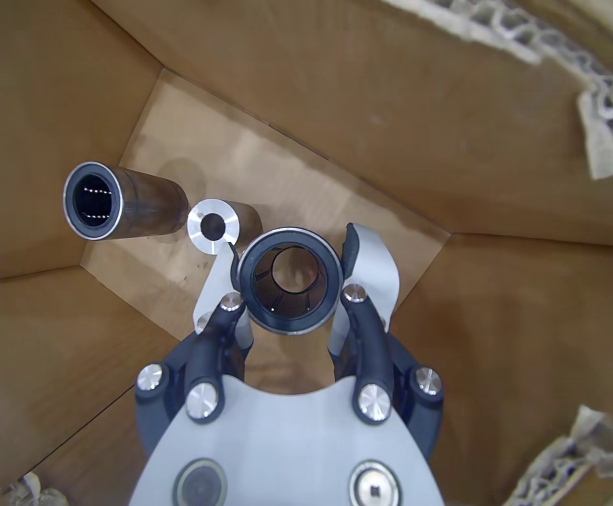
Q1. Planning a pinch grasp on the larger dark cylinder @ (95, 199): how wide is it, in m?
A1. 0.05 metres

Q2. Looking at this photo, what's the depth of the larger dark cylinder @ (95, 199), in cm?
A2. 16 centimetres

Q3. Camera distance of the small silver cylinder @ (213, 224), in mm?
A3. 159 millimetres

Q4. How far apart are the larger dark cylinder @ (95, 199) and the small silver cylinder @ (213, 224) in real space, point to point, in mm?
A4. 89 millimetres

